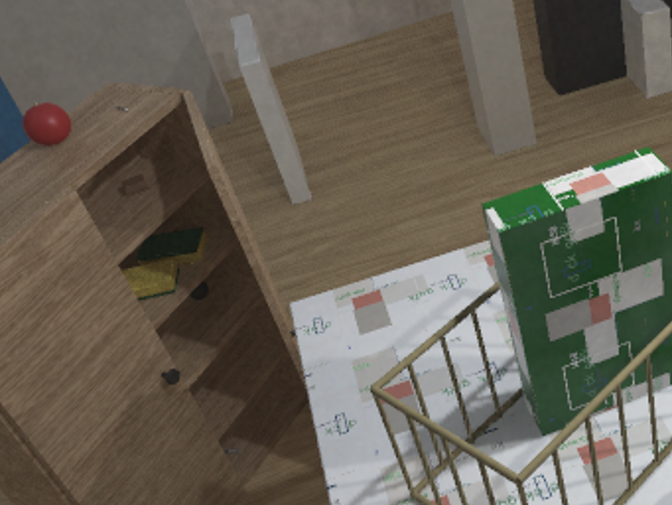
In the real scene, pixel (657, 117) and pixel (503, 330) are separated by 5 ft, point to point.
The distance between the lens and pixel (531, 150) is 9 ft.
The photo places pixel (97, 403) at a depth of 5 ft.
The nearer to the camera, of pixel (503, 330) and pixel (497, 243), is pixel (497, 243).
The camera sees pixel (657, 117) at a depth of 9 ft.
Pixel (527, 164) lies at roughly 9 ft from the camera.
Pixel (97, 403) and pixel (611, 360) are 3 ft apart.
